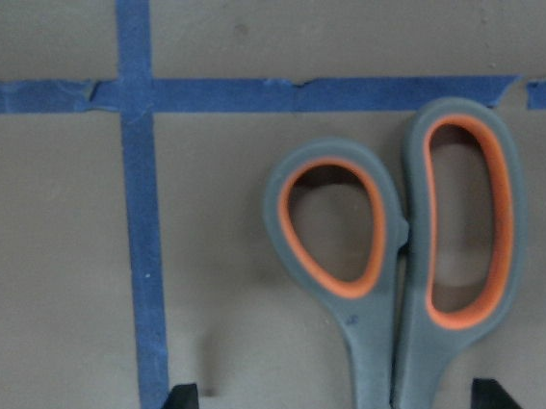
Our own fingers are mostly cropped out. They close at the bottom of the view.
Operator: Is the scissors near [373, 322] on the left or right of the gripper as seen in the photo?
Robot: right
